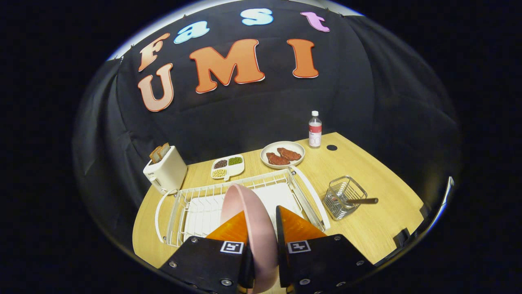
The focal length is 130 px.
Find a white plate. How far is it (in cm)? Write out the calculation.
Pixel: (290, 145)
Edges: (260, 155), (304, 155)
Size in the image = 304 − 260 = 44 px
True size ≈ 19.6 cm
Depth = focal length × true size ÷ size in the image = 130 × 19.6 ÷ 44 = 57.9 cm
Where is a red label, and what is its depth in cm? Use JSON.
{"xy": [314, 129], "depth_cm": 54.3}
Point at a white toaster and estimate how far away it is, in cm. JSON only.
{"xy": [165, 172], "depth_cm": 40.1}
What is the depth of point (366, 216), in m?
0.237
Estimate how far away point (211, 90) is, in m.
0.562
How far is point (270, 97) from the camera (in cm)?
62.7
